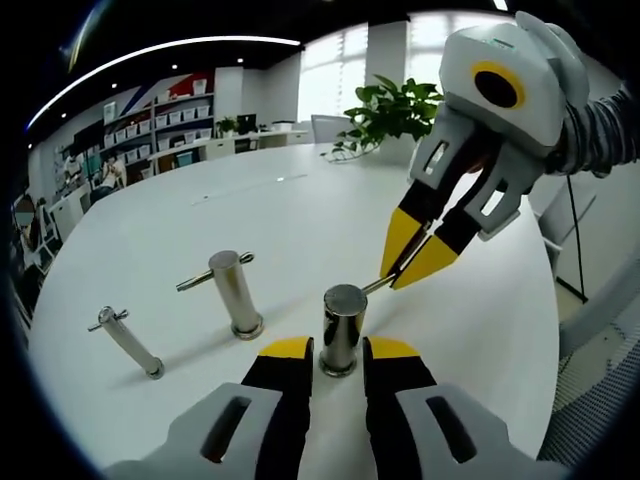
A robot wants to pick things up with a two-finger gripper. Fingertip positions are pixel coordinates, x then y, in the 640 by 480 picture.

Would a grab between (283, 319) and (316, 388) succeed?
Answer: No

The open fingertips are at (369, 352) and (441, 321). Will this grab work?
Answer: No

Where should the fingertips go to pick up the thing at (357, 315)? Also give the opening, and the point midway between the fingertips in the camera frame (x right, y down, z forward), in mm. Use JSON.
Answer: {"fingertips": [[302, 330], [378, 341]], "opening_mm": 42, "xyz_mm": [4, 49, 107]}

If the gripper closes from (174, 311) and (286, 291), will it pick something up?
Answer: Yes

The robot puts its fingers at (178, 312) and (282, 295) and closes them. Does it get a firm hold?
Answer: Yes

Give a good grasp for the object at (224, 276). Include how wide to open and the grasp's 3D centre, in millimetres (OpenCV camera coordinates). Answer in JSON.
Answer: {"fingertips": [[207, 283], [265, 317]], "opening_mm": 56, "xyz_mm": [-65, 35, 123]}

